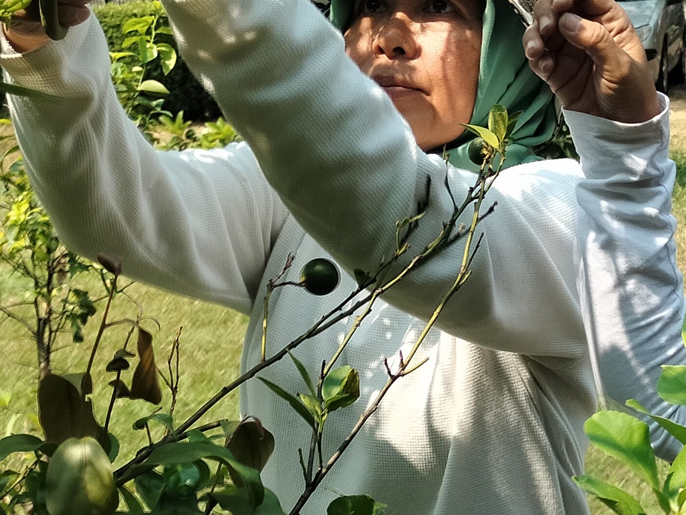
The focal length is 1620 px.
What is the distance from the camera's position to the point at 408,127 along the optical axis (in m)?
1.61

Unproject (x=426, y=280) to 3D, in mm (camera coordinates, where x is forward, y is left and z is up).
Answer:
(1452, -75, -21)

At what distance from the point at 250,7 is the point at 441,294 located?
12.7 inches

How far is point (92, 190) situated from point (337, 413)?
0.38m

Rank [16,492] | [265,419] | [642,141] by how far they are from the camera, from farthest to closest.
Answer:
[265,419] → [642,141] → [16,492]

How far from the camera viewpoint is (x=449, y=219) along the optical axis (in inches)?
58.6

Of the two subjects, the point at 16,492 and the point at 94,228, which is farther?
the point at 94,228

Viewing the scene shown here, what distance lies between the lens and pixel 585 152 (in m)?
1.59

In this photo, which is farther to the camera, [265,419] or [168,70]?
[168,70]

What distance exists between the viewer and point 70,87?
1.61 m

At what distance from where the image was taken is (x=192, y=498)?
1023 millimetres

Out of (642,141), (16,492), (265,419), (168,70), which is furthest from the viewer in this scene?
(168,70)

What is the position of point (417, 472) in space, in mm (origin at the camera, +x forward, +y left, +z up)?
(1801, -83, -238)

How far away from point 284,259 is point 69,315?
1103mm

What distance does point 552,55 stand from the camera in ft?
5.17

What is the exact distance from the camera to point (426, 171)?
1460 mm

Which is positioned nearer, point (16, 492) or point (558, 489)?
point (16, 492)

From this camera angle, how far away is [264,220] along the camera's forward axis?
1986mm

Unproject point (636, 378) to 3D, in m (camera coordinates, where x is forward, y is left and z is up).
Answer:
(1.60, -0.29, -0.12)

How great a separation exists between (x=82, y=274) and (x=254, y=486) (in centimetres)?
403

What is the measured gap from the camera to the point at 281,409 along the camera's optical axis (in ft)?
6.02

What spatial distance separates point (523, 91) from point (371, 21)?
9.2 inches

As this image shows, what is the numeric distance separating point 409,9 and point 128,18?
151 cm
